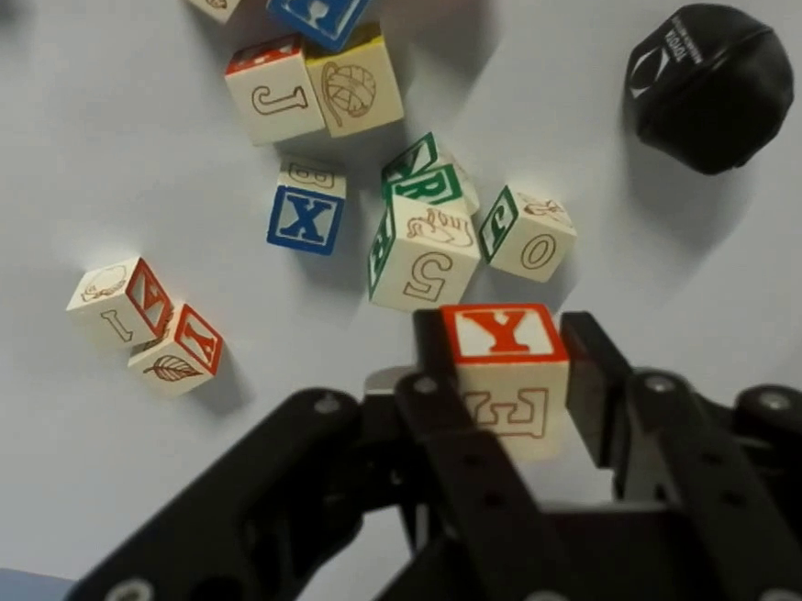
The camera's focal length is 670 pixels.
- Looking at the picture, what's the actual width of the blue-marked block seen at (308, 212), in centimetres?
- approx. 2.8 centimetres
